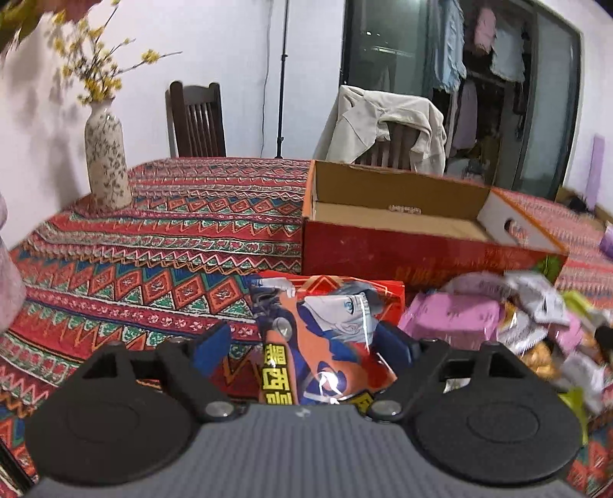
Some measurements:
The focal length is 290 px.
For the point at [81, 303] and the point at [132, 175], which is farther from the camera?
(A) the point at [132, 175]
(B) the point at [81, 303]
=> A
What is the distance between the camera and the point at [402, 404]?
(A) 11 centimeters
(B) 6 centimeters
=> B
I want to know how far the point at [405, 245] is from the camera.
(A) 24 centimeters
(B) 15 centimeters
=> A
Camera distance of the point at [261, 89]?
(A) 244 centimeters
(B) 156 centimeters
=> B
